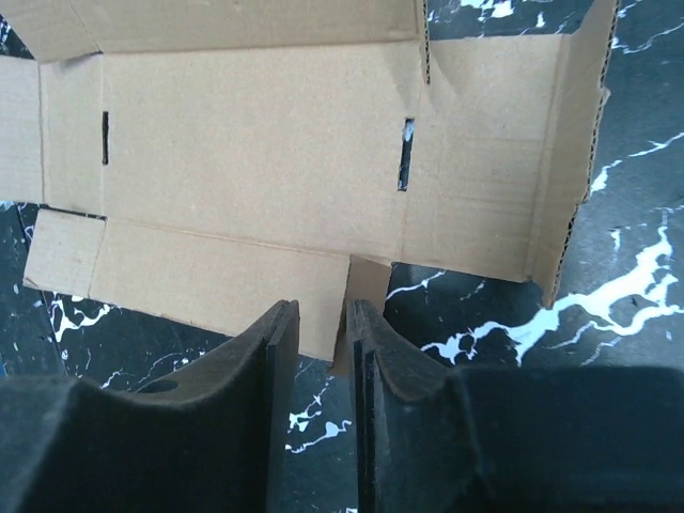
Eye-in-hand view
| the box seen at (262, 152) side-to-side offset from the fingertips | 0.029 m left |
| approach-axis distance from fingertips to the box | 0.089 m |
